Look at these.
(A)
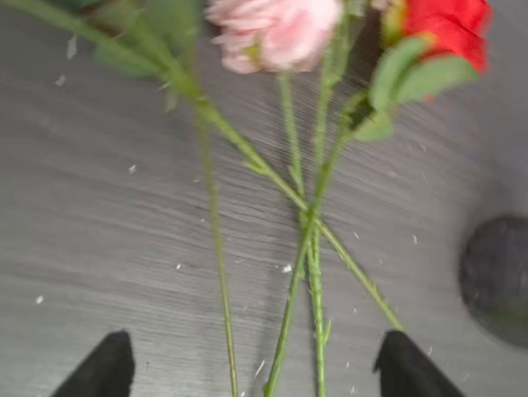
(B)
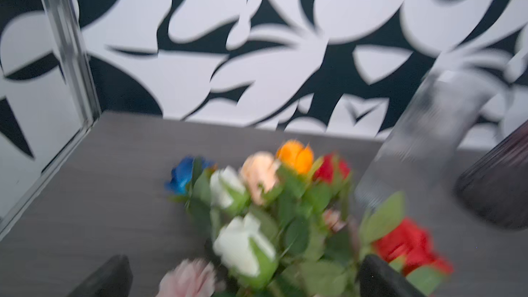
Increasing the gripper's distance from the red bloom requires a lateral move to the left.
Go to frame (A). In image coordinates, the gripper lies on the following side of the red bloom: left.
